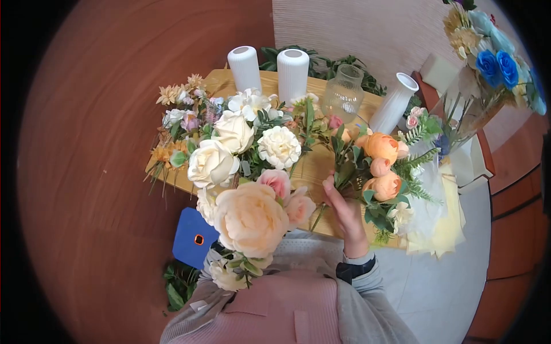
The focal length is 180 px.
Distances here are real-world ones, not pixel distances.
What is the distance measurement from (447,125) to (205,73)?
44.29 inches

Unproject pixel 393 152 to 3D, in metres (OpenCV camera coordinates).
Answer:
(0.136, -0.026, 0.193)

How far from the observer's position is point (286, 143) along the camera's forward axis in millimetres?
166

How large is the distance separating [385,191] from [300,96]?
451mm

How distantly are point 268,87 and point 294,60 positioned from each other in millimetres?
242

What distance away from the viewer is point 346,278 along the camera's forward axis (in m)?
0.314

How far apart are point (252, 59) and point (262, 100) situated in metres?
0.391

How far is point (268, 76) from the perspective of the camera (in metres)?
0.697

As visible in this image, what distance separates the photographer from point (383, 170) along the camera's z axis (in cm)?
18.3

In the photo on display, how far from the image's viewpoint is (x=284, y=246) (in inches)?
24.34

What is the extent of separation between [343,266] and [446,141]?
670mm

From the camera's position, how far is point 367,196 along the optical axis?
18.8 cm

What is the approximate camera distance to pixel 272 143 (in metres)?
0.165

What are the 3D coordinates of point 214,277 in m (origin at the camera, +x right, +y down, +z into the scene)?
(-0.071, 0.103, 0.142)

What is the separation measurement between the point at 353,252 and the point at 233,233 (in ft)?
0.949

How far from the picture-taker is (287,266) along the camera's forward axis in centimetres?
48.0

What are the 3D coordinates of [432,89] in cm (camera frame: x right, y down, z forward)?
(139.9, -80.3, 109.4)

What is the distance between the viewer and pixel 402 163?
207 mm
